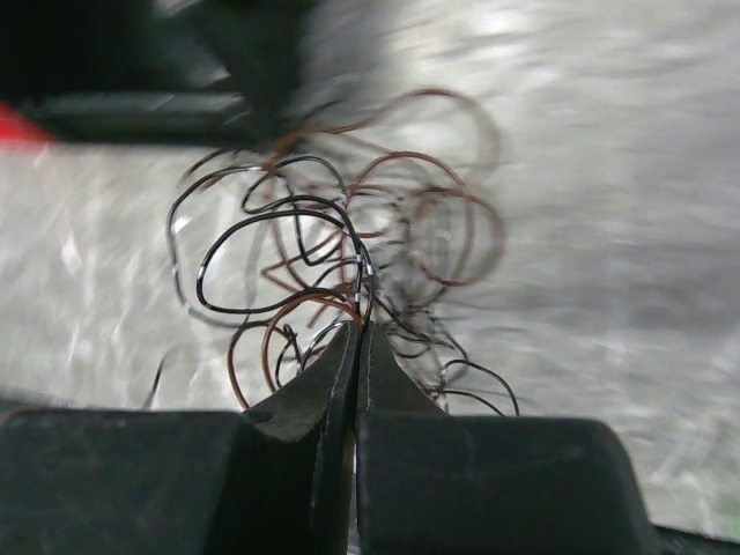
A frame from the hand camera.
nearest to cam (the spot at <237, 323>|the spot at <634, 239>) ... spot at <634, 239>
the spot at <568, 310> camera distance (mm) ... 181
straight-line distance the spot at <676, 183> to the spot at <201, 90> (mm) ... 165
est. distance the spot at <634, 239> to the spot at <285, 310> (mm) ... 152
